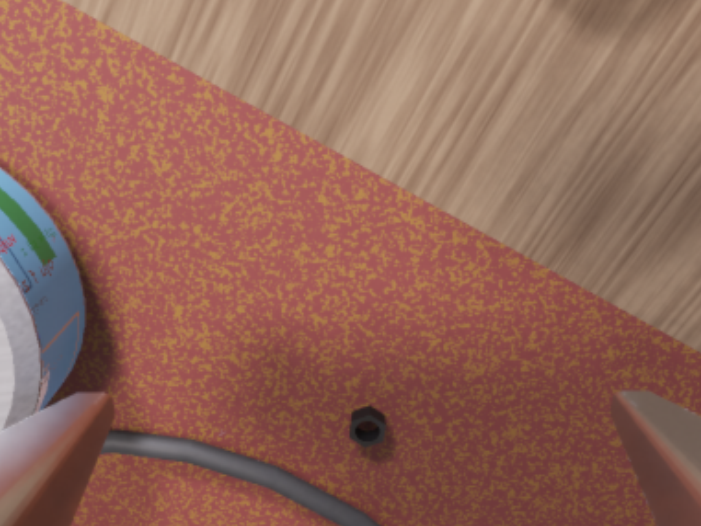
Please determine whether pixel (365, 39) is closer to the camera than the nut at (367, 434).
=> Yes
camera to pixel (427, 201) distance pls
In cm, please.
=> I'd estimate 17.2 cm.
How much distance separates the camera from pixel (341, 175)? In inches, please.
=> I'd estimate 6.7 in.
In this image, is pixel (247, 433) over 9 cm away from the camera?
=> Yes
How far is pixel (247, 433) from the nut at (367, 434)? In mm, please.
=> It's about 35 mm.
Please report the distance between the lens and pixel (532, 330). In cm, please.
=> Close to 18.4 cm.
